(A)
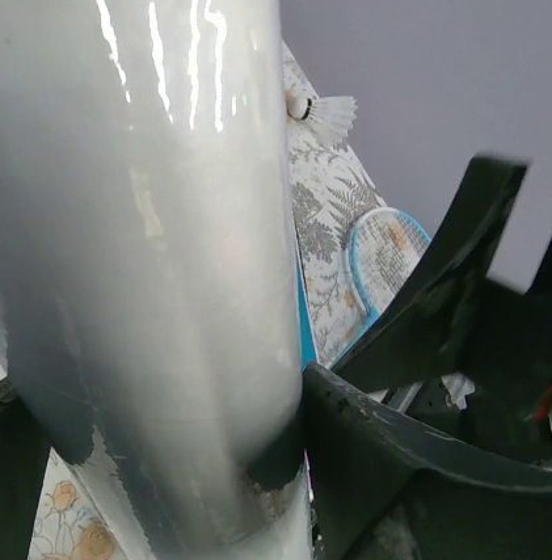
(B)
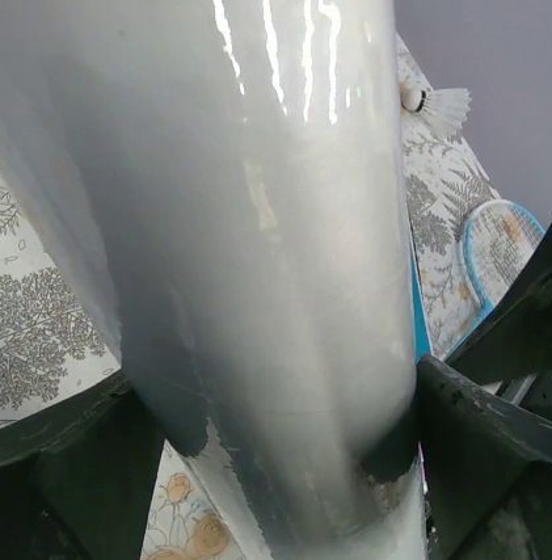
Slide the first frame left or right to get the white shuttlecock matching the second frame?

right

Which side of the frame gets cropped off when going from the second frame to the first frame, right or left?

left

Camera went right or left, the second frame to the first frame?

right

